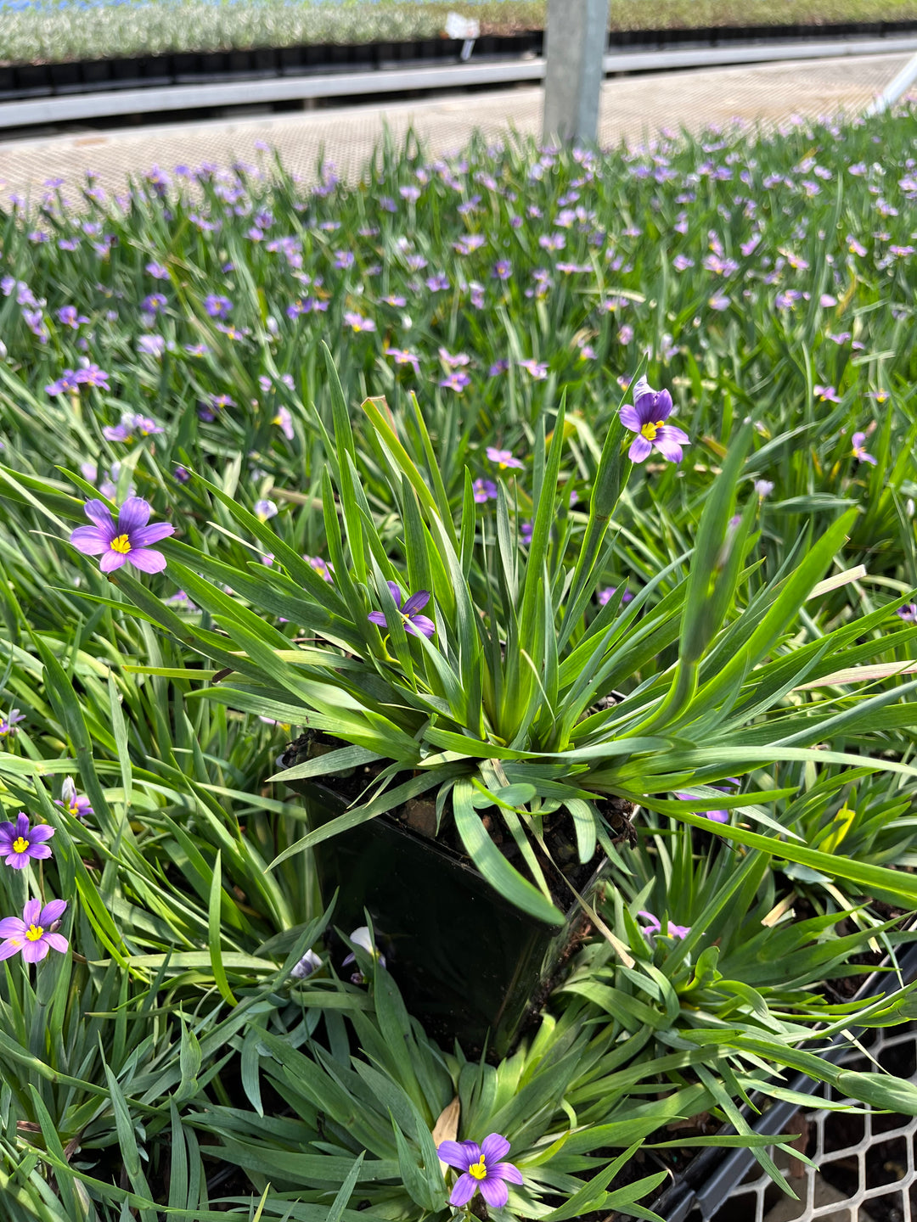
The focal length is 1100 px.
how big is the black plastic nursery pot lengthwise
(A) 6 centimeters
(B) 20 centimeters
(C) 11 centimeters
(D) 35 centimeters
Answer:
C
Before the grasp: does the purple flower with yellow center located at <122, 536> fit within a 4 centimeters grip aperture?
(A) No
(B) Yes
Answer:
B
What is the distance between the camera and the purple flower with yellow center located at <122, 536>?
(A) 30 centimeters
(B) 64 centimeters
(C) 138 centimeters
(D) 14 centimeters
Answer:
A
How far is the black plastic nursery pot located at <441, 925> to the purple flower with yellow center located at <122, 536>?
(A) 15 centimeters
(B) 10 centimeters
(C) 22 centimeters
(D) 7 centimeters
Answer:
A
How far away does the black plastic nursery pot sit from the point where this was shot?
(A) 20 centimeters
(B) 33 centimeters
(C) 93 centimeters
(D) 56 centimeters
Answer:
B
